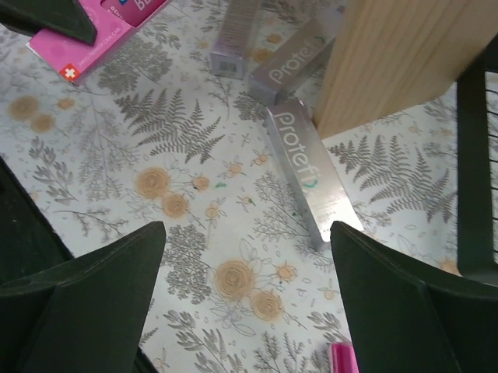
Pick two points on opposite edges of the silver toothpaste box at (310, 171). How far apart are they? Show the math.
Actual size ≈ 5.1 cm
Endpoints: (288, 182), (331, 162)
Size in the image = √((331 − 288)² + (182 − 162)²) = 47 px
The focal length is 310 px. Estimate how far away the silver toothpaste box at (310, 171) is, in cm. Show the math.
Depth = focal length × actual size / size in the image = 310 × 5.1 / 47 = 33.6 cm
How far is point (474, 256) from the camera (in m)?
0.275
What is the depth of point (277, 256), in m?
0.324
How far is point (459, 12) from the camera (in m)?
0.260
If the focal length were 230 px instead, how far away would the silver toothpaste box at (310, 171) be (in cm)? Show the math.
Depth = focal length × actual size / size in the image = 230 × 5.1 / 47 = 25.0 cm
